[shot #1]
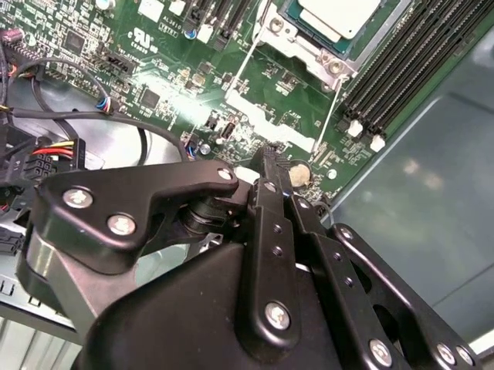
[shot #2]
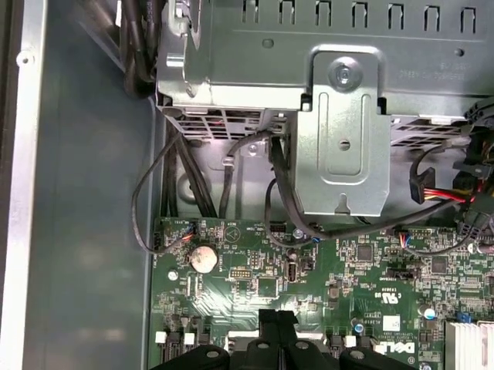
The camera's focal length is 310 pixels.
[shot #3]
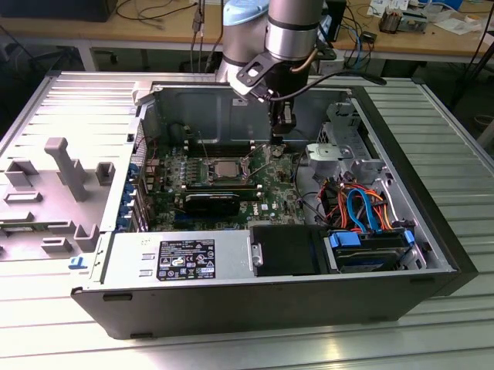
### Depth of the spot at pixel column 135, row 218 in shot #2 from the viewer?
about 7.6 inches

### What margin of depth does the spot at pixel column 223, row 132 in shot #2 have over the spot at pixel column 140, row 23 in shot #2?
about 3.4 inches

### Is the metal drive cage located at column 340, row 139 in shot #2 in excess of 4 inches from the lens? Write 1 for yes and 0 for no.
1

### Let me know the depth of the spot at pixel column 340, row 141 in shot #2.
about 6.1 inches

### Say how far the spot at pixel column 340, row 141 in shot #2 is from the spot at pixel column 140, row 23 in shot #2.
about 4.2 inches

